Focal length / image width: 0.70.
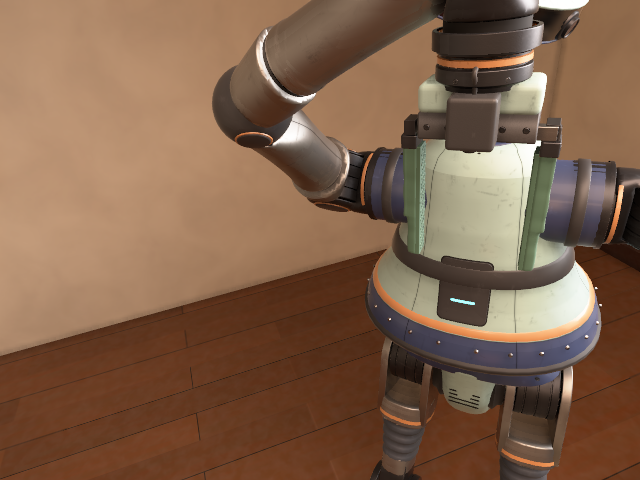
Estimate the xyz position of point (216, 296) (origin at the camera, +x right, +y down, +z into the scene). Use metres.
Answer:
(-0.593, 0.324, 2.579)

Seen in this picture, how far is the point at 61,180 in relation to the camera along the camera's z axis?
6.651ft

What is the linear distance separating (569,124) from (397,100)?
109.4 cm

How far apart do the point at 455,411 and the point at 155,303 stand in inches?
64.25

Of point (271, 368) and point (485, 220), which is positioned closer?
point (485, 220)

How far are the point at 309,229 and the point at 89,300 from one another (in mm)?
1222

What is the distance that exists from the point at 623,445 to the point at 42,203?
2.543 metres

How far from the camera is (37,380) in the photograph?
2.140m

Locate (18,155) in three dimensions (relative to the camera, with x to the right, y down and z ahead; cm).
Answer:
(-129.0, -36.1, 192.5)

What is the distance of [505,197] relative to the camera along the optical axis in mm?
585

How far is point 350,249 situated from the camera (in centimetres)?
274.9

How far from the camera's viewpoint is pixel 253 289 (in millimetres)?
2603

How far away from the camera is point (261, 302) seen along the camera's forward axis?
249.2cm

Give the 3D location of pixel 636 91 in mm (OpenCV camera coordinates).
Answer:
(1568, -735, 2229)

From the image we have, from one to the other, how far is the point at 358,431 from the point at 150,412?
888 mm

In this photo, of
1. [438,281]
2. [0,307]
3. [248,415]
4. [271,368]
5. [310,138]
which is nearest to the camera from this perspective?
[310,138]

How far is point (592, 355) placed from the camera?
195.7 centimetres

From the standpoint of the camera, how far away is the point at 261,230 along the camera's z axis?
8.149 feet

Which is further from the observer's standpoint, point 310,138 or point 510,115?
point 310,138

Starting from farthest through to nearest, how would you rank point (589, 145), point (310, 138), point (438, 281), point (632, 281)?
point (589, 145)
point (632, 281)
point (438, 281)
point (310, 138)

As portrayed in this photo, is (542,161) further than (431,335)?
No

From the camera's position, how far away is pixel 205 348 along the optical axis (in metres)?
2.220

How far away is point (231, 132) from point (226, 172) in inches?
72.79
